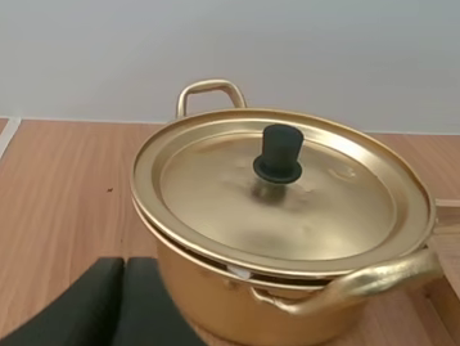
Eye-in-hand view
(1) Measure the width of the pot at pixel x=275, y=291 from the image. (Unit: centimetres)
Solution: Probably around 15.5 cm.
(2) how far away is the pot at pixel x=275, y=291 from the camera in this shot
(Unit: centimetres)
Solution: Around 22.5 cm.
